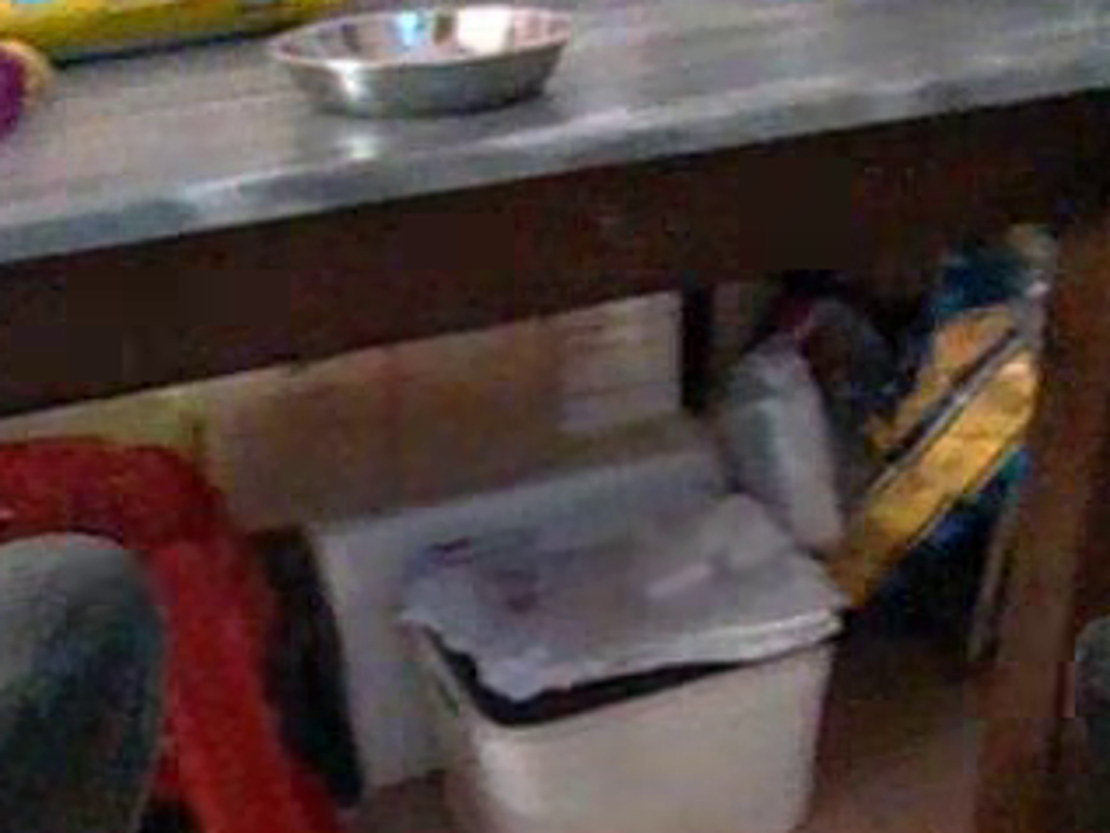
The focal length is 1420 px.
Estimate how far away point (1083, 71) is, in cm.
70.8
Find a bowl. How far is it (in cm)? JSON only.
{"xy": [341, 68], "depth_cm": 64.9}
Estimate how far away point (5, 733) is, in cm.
7.4
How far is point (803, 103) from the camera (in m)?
0.658
